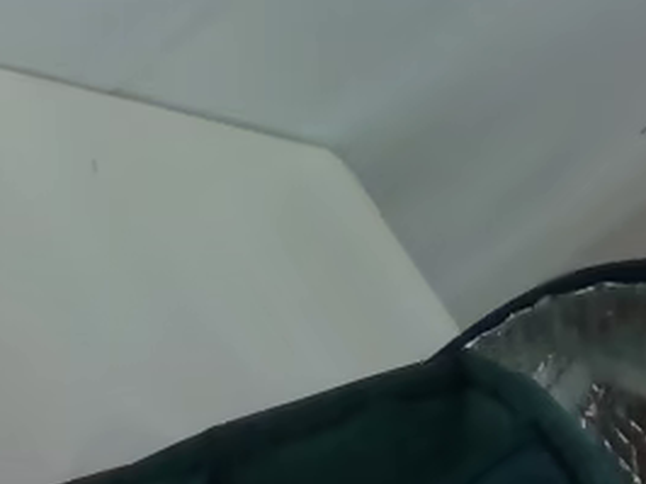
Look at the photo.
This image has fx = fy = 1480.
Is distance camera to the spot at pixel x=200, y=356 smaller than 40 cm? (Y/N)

N.

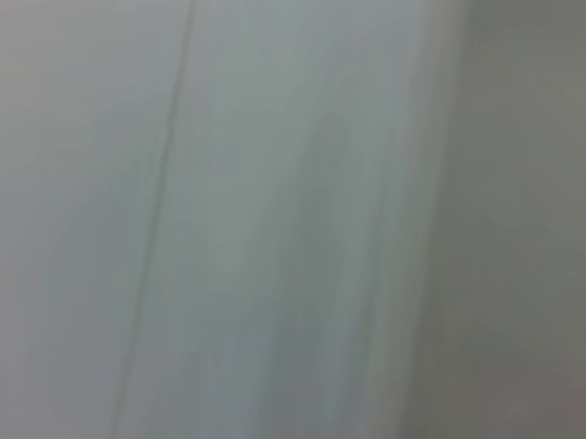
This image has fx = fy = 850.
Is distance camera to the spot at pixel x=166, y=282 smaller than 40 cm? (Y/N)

N.

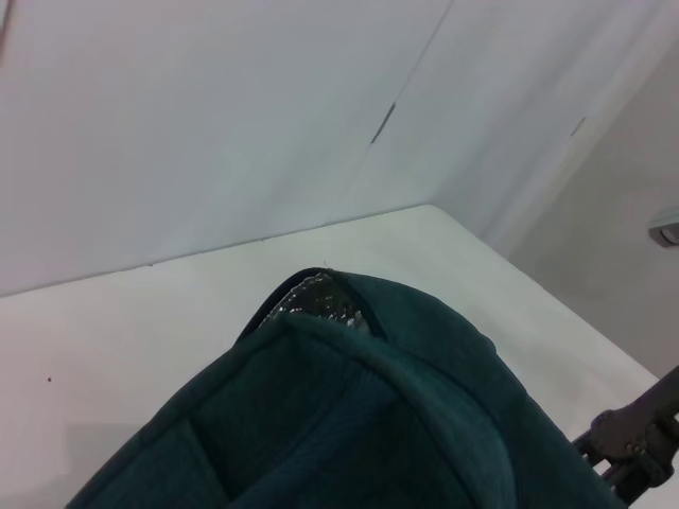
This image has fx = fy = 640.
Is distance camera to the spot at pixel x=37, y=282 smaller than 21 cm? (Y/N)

N.

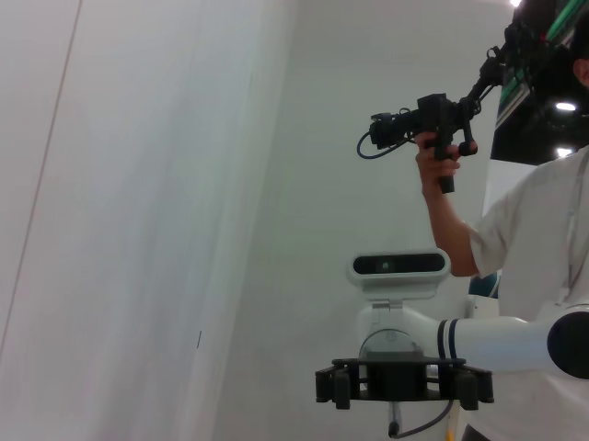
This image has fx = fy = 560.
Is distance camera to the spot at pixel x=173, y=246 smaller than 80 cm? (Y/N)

N.

